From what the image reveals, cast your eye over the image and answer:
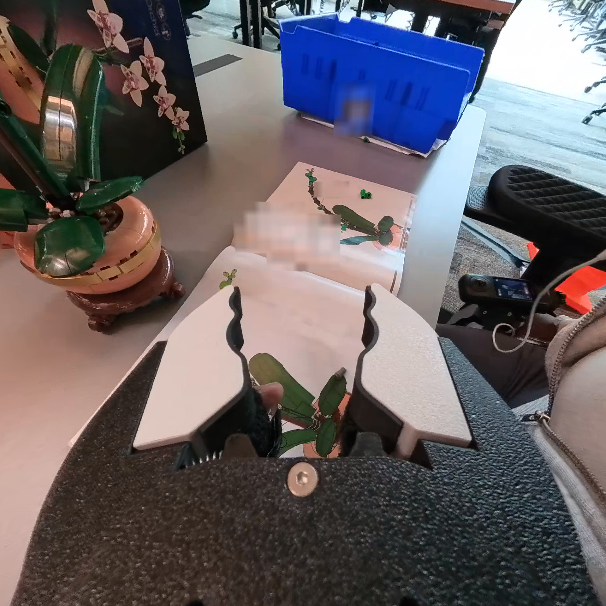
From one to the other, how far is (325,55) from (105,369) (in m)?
0.479

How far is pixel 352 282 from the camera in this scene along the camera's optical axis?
0.252 m

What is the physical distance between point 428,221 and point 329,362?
0.763 feet

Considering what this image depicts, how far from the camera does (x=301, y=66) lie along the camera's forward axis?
392mm

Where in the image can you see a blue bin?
(377,82)

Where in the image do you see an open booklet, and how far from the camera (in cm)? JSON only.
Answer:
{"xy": [295, 311], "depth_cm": 22.8}

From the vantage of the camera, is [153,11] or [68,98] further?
[153,11]

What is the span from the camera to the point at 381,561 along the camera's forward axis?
4.0 centimetres

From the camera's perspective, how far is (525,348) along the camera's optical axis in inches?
13.50

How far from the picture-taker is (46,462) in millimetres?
154

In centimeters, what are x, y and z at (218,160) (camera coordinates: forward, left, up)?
(35.7, 11.9, 20.0)

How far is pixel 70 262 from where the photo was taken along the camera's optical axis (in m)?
0.131

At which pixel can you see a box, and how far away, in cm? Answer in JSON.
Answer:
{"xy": [157, 98], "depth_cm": 28.7}

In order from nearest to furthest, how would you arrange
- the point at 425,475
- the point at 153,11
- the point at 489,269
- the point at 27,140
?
the point at 425,475, the point at 27,140, the point at 153,11, the point at 489,269

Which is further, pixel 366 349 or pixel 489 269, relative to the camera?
pixel 489 269

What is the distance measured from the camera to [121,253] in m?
0.163

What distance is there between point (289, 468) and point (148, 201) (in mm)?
338

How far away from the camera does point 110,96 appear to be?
0.811 feet

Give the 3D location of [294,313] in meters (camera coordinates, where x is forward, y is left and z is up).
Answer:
(0.227, 0.007, -0.009)

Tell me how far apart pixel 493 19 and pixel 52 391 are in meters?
2.015

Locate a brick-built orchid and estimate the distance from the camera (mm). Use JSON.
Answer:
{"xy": [85, 229], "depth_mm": 146}
